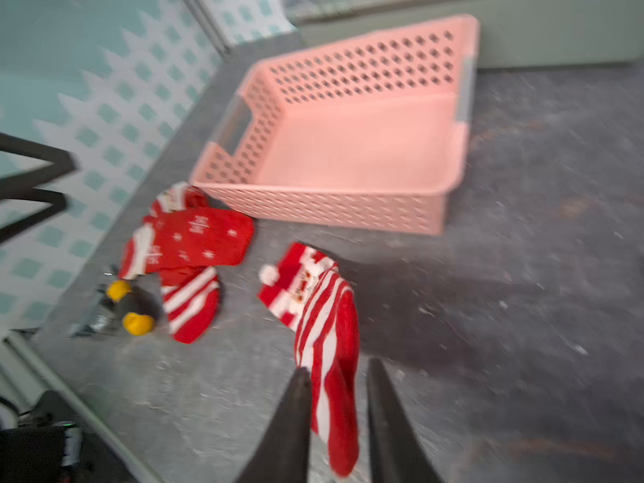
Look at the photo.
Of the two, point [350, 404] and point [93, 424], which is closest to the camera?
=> It's point [350, 404].
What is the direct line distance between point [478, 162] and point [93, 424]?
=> Estimated: 521 millimetres.
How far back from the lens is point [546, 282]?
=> 217 millimetres or so.
